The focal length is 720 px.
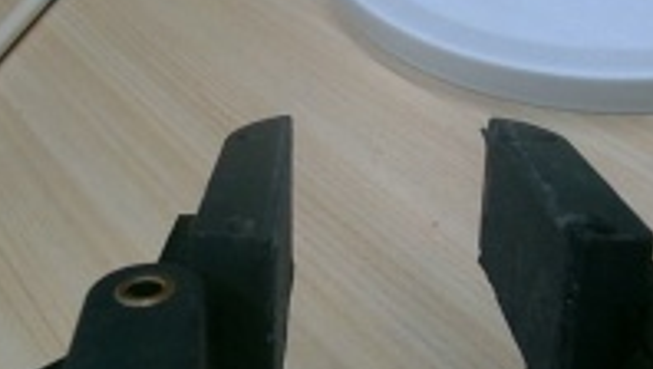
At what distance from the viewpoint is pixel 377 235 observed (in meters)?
0.177

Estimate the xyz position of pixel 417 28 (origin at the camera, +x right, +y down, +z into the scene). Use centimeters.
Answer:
(2.5, -4.4, 19.8)

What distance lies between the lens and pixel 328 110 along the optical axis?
0.670 ft

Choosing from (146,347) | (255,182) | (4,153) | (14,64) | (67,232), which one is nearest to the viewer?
(146,347)

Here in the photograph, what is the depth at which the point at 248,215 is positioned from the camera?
7.6cm

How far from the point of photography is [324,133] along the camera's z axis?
19.9cm

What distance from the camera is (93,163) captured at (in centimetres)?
21.3

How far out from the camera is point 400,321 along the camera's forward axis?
163 millimetres

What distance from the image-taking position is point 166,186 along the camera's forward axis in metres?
0.201

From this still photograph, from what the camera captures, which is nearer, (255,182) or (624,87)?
(255,182)

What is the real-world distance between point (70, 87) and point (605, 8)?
16.7 centimetres

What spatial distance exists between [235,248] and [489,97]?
5.34 inches

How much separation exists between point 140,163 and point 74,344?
151 mm

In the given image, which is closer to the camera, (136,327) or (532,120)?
(136,327)

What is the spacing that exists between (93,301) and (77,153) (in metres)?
0.160

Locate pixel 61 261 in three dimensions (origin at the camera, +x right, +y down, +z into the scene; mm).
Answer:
(-71, 21, 194)

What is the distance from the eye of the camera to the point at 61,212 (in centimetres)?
20.5

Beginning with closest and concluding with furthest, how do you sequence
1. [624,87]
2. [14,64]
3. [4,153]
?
1. [624,87]
2. [4,153]
3. [14,64]

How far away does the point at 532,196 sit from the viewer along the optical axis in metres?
0.080

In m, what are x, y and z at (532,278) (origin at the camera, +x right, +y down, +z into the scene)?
(0.023, 0.010, 0.082)

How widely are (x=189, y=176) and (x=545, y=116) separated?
0.321 feet

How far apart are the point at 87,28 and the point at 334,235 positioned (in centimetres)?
13.4

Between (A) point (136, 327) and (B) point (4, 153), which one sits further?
(B) point (4, 153)
